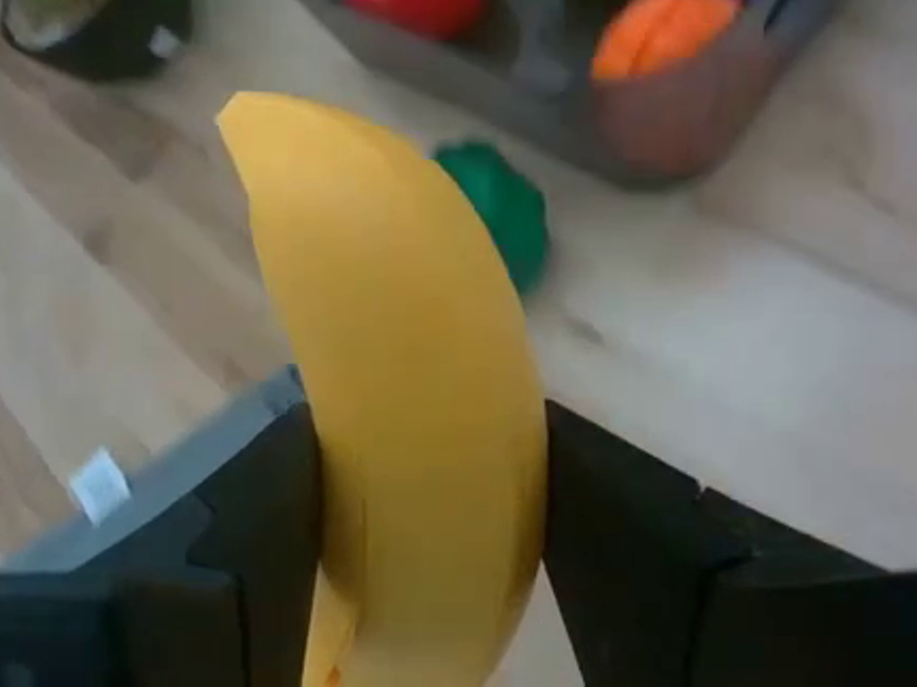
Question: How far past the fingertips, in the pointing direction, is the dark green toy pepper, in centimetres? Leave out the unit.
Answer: 11.8

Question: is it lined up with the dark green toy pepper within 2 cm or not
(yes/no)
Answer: No

